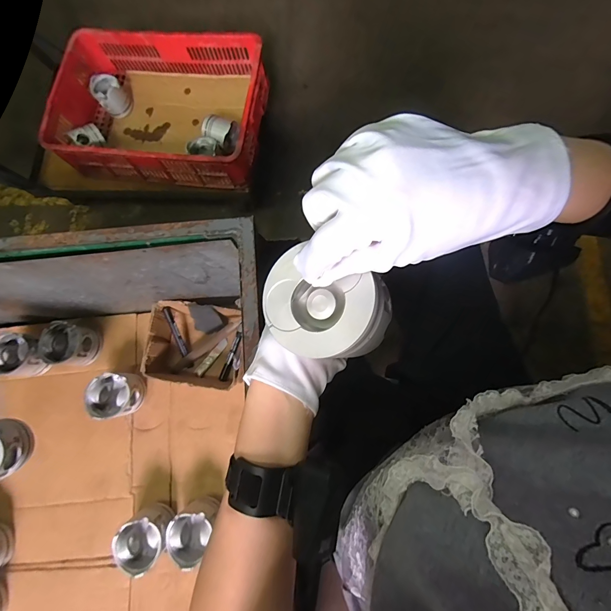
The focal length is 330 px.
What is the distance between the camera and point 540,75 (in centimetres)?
129.8

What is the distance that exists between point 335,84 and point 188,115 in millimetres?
634

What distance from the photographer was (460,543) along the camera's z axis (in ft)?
0.561

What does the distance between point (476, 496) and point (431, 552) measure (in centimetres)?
3.9

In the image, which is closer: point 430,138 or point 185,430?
point 430,138

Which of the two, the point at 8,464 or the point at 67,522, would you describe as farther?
the point at 67,522

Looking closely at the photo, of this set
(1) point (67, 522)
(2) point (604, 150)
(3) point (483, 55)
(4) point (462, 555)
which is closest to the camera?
(4) point (462, 555)

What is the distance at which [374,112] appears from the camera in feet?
4.390

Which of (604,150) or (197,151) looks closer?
(604,150)

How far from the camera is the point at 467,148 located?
0.574ft

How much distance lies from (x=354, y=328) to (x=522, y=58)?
1.706 m

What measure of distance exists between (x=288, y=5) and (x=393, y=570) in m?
1.749

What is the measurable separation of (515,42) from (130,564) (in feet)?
6.924

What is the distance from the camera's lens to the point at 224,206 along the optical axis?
3.623 feet

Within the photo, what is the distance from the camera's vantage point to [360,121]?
1.365 meters

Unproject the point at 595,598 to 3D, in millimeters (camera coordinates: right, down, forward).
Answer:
(105, 106, 118)

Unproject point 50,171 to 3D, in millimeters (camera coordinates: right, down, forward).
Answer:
(-778, -407, 995)

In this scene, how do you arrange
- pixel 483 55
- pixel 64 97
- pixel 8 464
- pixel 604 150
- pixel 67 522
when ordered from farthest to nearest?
1. pixel 483 55
2. pixel 64 97
3. pixel 67 522
4. pixel 8 464
5. pixel 604 150

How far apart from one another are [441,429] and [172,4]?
1905 mm

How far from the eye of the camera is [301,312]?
0.272 m

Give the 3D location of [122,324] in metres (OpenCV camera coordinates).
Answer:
(-0.449, 0.047, 0.799)

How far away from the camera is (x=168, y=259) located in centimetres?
48.6

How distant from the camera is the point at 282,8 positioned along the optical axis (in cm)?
129.9
